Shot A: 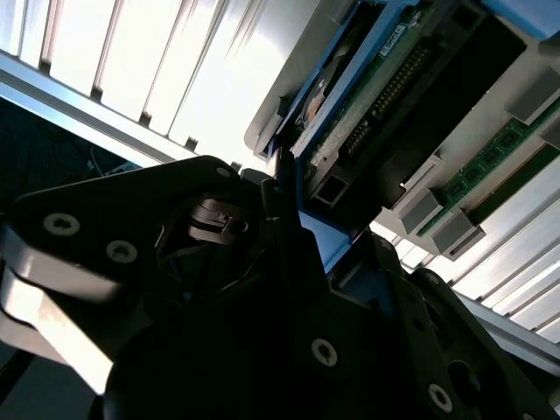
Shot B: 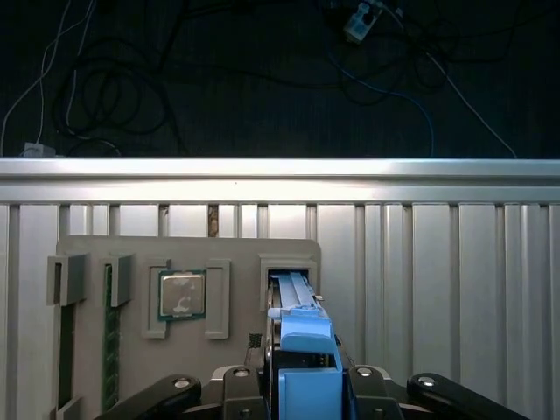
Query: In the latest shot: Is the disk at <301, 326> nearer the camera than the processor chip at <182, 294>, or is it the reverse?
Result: disk
